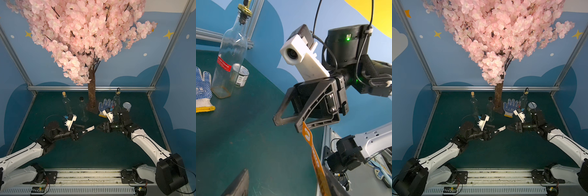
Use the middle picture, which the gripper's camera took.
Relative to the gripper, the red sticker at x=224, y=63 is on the left.
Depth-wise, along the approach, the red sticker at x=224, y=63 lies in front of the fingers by 26.8 cm.
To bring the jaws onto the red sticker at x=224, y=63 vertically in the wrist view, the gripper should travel 4.9 cm up.
